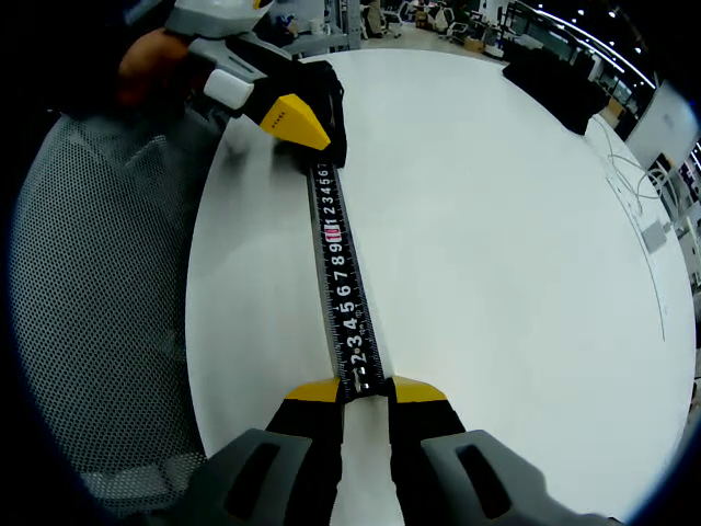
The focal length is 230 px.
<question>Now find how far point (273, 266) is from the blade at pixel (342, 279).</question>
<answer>55mm</answer>
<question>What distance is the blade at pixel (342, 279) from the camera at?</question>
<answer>134mm</answer>
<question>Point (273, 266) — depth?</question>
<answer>154mm</answer>
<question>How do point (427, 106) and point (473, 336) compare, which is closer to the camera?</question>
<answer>Point (473, 336)</answer>
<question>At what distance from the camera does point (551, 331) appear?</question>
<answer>126mm</answer>
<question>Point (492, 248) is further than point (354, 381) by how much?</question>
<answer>42mm</answer>
